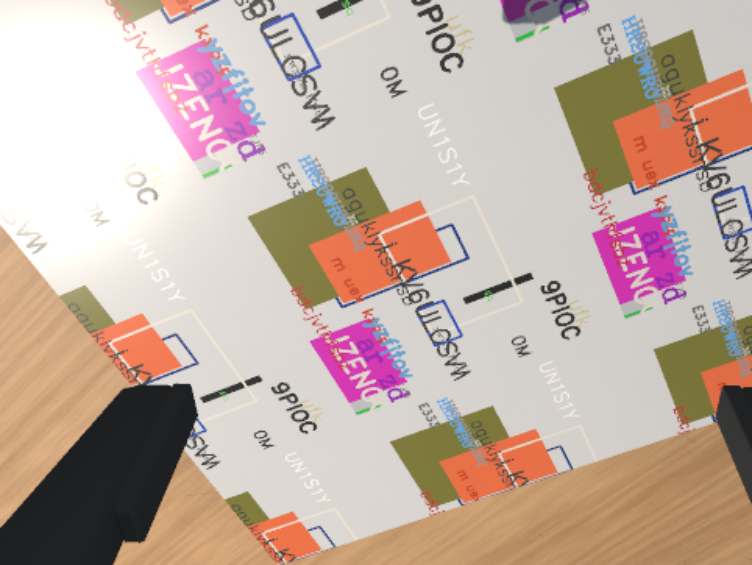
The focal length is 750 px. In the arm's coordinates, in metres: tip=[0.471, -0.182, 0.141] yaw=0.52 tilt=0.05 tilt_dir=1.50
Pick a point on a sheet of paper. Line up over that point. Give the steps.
Sheet of paper: pixel (500, 136)
Going straight down, the gripper lands at: (448, 157)
Offset right in the image ≈ 0.012 m
Offset up in the image ≈ 0.005 m
Image right, in the arm's axes = (cos(yaw), sin(yaw)) = (cos(0.52), sin(0.52)) = (0.868, 0.497)
Image up, in the arm's axes = (-sin(yaw), cos(yaw)) = (-0.497, 0.868)
Move = offset right * image right + offset up * image up = 0.012 * (0.868, 0.497) + 0.005 * (-0.497, 0.868) = (0.008, 0.010) m
Goal = tip + move = (0.471, -0.182) + (0.008, 0.010) = (0.479, -0.172) m
Distance to move = sqrt(0.008^2 + 0.010^2) = 0.013 m
Already lined up (within 0.02 m)? 0.013 < 0.02, so yes
